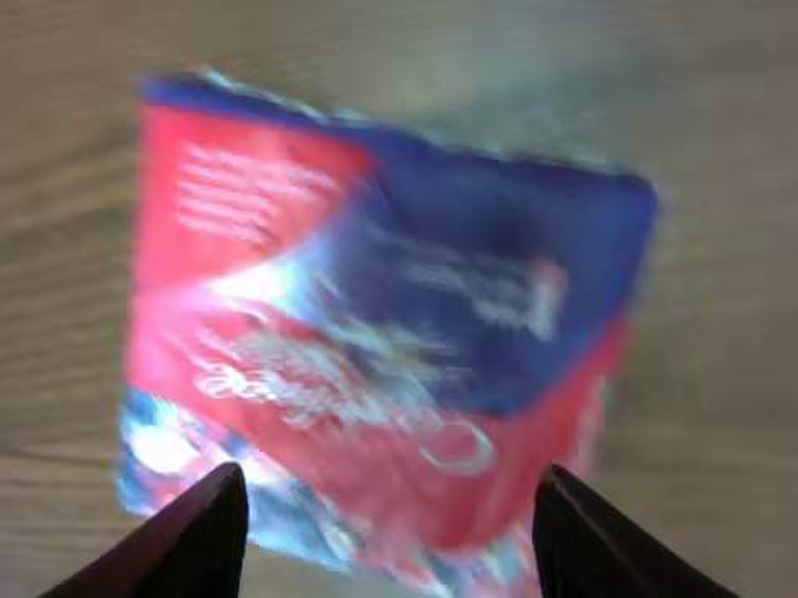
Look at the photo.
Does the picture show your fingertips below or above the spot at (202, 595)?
Above
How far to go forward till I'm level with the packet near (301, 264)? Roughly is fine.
Approximately 5 centimeters
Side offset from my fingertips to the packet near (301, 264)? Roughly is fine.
Left: 2 centimeters
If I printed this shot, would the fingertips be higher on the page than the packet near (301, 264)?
No
